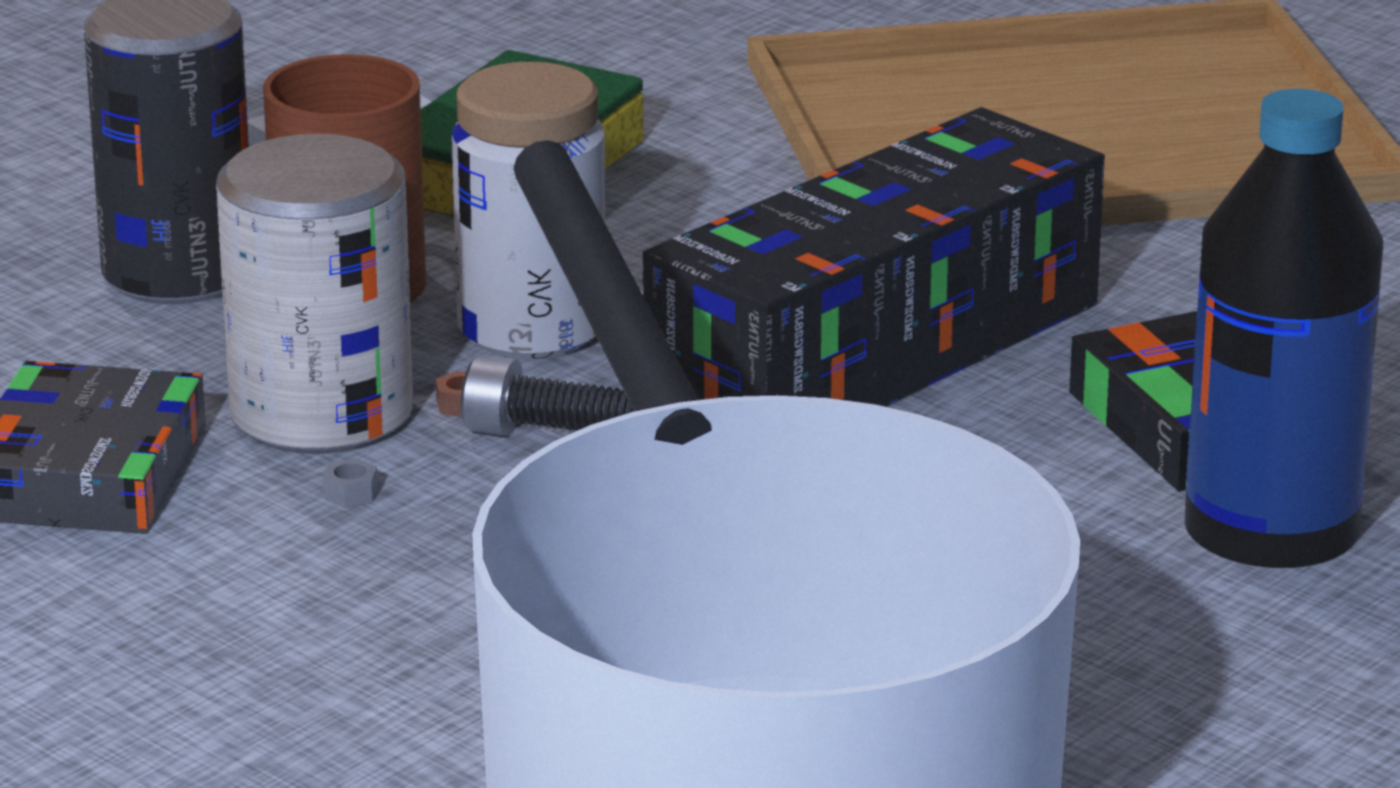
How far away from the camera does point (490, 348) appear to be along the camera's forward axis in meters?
1.747

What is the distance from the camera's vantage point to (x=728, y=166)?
6.299ft

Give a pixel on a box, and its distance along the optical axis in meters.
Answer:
(95, 444), 1.629 meters

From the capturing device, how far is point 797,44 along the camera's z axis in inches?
79.51

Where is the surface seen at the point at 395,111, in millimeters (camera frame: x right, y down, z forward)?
(-127, -118, 1750)

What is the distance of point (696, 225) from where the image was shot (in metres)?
1.864

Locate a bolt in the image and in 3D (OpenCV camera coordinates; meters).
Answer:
(531, 399), at (-0.067, 0.002, 1.675)

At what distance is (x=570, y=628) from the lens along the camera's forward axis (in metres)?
1.475

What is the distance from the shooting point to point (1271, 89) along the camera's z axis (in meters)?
1.991

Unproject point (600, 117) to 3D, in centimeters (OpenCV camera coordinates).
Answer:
(-4.5, -12.5, 189.7)

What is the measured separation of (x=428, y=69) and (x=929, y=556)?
619 millimetres

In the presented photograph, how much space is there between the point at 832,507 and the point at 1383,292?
0.412m

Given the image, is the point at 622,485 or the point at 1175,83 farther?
the point at 1175,83

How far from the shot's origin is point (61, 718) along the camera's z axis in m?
1.500

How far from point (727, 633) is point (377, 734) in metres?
0.130

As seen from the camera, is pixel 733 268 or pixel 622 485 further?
pixel 733 268

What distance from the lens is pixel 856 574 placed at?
4.905ft

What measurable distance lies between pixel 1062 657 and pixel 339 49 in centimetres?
77.9

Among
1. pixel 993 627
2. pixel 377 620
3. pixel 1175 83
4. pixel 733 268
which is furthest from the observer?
pixel 1175 83
